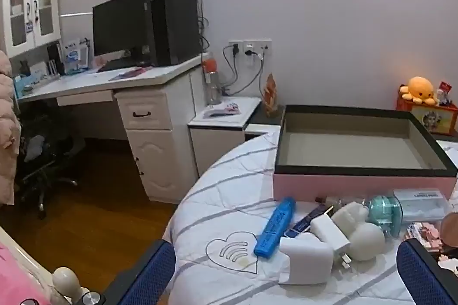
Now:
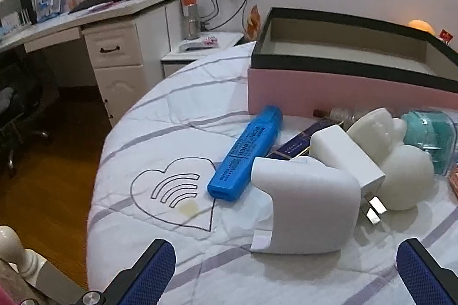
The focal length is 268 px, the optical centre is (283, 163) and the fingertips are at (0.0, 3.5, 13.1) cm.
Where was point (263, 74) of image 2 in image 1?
[283, 177]
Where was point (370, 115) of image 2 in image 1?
[344, 208]
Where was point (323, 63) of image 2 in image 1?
[322, 170]
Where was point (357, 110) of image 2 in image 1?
[343, 197]
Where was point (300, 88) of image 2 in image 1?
[307, 185]
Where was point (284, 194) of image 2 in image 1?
[295, 255]
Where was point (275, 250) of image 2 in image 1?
[291, 282]
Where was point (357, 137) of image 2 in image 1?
[336, 221]
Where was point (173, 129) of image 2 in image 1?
[226, 212]
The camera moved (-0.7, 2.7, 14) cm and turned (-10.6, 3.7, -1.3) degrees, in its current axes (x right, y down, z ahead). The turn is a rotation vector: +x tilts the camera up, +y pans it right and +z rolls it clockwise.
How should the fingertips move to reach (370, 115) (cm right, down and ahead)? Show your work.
Same point in image 1: (344, 208)
Lens distortion: small
With the camera's turn undone = (344, 208) rotated by (10.6, -3.7, 1.3) degrees = (325, 159)
Disparity in x = 325 − 370 = -45 px
Pixels from centre = 325 − 283 = 42 px
Depth = (focal length × move right − pixels from centre × move ahead) / disparity = (268 × (-0.7) − 42 × 14) / (-45) = (-187.6 − 588) / (-45) = -775.6 / (-45) = 17.2 cm
Right of the camera ≈ 5.8 cm
Down from the camera ≈ -3.3 cm
Offset = (right, down, depth) − fingertips = (5.8, -3.3, 17.2) − (0.0, 3.5, 13.1) = (5.8, -6.8, 4.1) cm
Is that point where the fingertips would close? no
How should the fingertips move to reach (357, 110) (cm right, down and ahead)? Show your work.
Same point in image 1: (343, 197)
Lens distortion: too large to triangulate
Estimated depth ≈ 23.7 cm
Right of the camera ≈ 6.8 cm
Down from the camera ≈ -4.9 cm
Offset = (right, down, depth) − fingertips = (6.8, -4.9, 23.7) − (0.0, 3.5, 13.1) = (6.8, -8.4, 10.6) cm
Is that point where the fingertips would close? no
